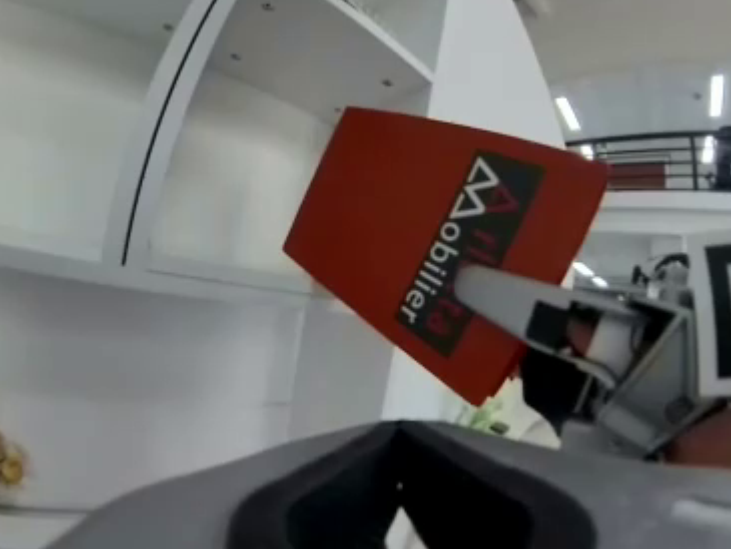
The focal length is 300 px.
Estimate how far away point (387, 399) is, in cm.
37.9
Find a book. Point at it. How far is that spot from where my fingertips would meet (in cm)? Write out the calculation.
Where the fingertips would meet: pixel (403, 410), depth ≈ 11.0 cm
Book: pixel (425, 245), depth ≈ 20.1 cm
Ahead = object depth − fingertip depth = 20.1 − 11.0 = 9.1 cm
Right of the fingertips ≈ 2.1 cm
Down from the fingertips ≈ -7.1 cm
Total distance = √(ahead² + right² + down²) = √(9.1² + 2.1² + (-7.1)²) = 11.7 cm
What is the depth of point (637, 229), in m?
2.644
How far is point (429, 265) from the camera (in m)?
0.199
